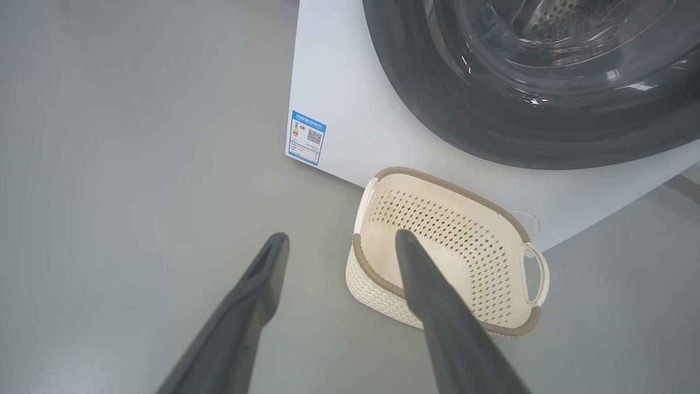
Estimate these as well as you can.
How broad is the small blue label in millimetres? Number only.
63
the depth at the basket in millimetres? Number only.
483
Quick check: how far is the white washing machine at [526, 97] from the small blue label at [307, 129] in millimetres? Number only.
321
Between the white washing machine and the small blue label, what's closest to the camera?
white washing machine
